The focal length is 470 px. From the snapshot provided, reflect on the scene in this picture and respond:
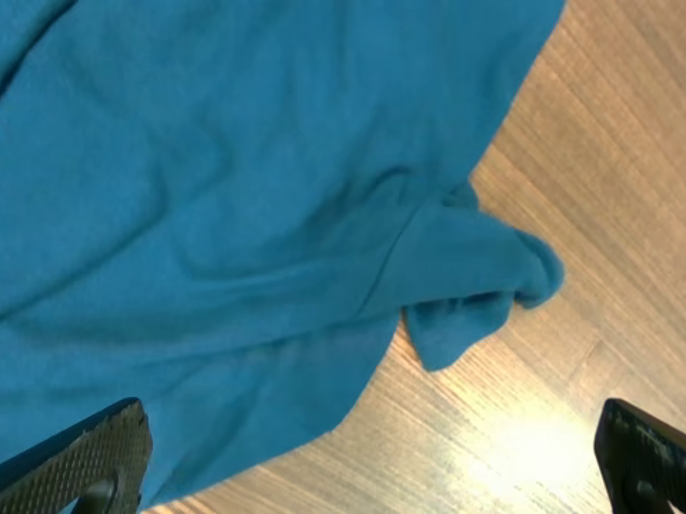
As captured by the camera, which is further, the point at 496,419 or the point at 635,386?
the point at 635,386

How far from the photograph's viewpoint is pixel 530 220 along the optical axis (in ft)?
0.951

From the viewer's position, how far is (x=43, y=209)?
0.193 m

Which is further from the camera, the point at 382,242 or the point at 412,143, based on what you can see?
the point at 412,143

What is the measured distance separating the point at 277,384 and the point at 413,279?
0.281 ft

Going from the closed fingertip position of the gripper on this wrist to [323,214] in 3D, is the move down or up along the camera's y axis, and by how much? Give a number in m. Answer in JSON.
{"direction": "up", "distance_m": 0.055}

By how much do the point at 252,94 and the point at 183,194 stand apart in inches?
2.15

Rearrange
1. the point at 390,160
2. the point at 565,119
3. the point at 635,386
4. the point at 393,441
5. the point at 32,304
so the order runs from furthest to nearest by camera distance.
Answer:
the point at 635,386 > the point at 565,119 > the point at 393,441 > the point at 390,160 > the point at 32,304

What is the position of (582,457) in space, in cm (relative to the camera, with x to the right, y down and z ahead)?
(16.8, 14.1, 31.1)

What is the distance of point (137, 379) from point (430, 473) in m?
0.176

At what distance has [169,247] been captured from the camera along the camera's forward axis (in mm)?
215

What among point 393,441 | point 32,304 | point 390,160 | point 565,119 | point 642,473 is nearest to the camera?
point 642,473

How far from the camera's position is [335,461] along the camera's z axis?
0.847 ft

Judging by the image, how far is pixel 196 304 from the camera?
0.213 m

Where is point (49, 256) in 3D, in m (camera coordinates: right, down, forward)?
(-0.119, 0.000, 0.196)

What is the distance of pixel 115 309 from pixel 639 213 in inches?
13.16

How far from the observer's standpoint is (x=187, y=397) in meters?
0.226

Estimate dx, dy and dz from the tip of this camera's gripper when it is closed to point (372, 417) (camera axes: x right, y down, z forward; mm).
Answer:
(11, 58, 169)

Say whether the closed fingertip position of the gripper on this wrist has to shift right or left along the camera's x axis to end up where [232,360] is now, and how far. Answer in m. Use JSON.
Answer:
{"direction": "left", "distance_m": 0.059}

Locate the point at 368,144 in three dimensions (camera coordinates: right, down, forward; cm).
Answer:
(1.3, -5.7, 23.5)

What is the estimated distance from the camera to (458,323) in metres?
0.261

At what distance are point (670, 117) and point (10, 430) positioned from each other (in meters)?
0.432

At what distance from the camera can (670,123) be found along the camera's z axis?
322mm

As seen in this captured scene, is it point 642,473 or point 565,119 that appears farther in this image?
point 565,119

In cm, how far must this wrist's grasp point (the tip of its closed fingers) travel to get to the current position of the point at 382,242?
13.2

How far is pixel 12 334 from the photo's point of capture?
194 mm

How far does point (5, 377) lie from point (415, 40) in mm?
238
